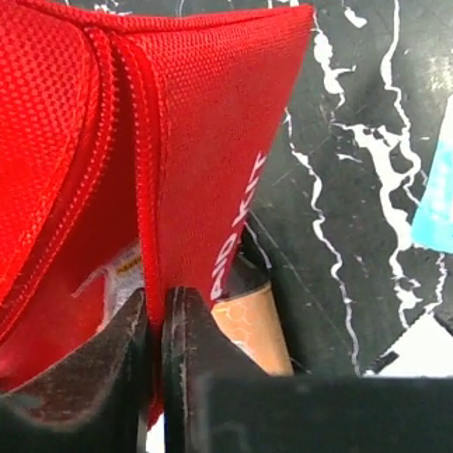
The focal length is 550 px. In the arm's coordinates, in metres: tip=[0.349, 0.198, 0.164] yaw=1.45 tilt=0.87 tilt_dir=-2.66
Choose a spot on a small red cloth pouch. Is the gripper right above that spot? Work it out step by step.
Small red cloth pouch: pixel (80, 138)
Going straight down, the gripper lands at: (336, 221)
Offset right in the image ~ 0.012 m (as if seen from straight overhead; perspective puts the point's pixel left of the landing spot)
Offset up in the image ~ 0.043 m
Image right, in the arm's axes = (cos(yaw), sin(yaw)) = (cos(1.45), sin(1.45)) = (0.121, 0.993)
Image up, in the arm's axes = (-sin(yaw), cos(yaw)) = (-0.993, 0.121)
Move = offset right * image right + offset up * image up = 0.012 * (0.121, 0.993) + 0.043 * (-0.993, 0.121) = (-0.041, 0.017) m
New position = tip + move = (0.349, 0.198) + (-0.041, 0.017) = (0.308, 0.215) m
Distance to move = sqrt((-0.041)**2 + 0.017**2) = 0.044 m
Lined up (within 0.02 m)? 0.044 >= 0.02, so no
